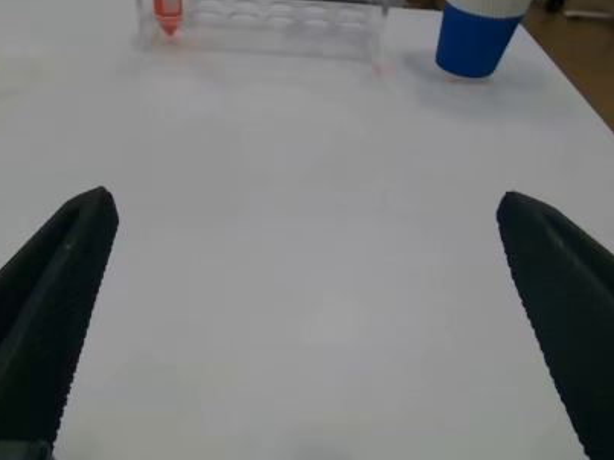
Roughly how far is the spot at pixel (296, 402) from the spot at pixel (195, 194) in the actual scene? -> About 16.5 cm apart.
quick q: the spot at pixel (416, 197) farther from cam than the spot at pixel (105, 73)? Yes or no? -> No.
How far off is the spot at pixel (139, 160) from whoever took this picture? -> Its depth is about 36.2 cm.
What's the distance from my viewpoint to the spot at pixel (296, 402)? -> Close to 24.1 cm.
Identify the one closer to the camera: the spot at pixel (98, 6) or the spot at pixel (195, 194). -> Going with the spot at pixel (195, 194).
